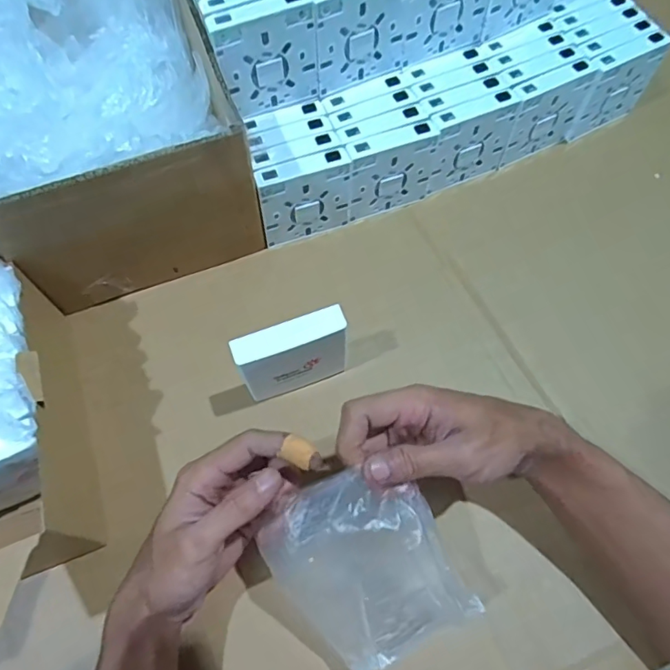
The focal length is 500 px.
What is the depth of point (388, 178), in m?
0.47
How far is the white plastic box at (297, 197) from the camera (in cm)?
47.5
